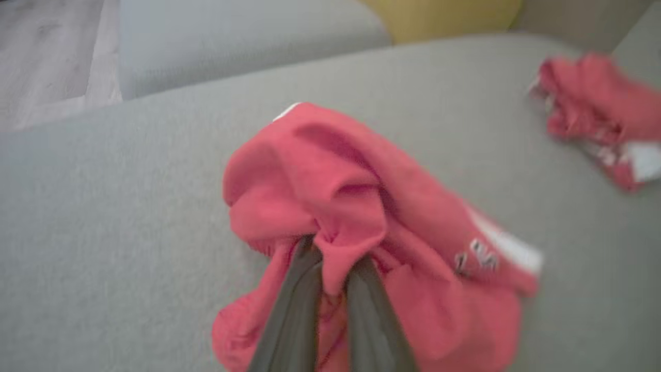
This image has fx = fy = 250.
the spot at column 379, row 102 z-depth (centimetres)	33.5
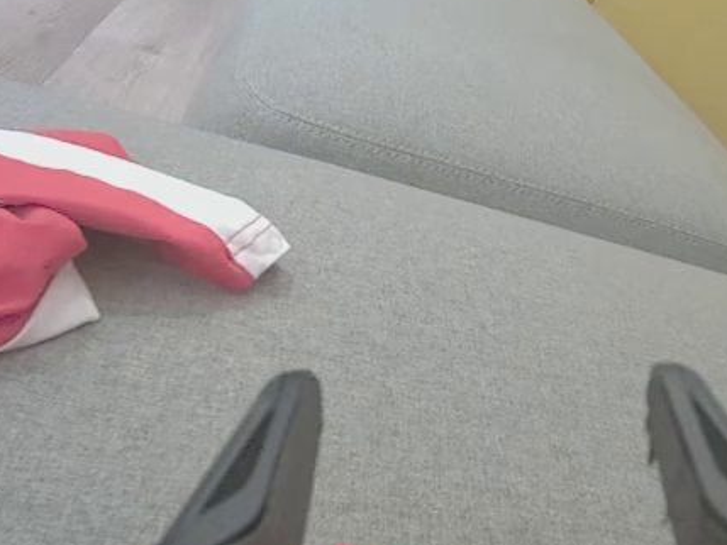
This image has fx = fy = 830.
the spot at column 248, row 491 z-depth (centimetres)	8.5
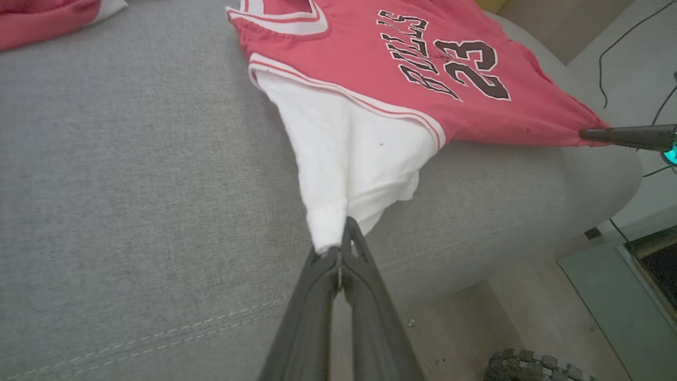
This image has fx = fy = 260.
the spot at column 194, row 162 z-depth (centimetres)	16.9
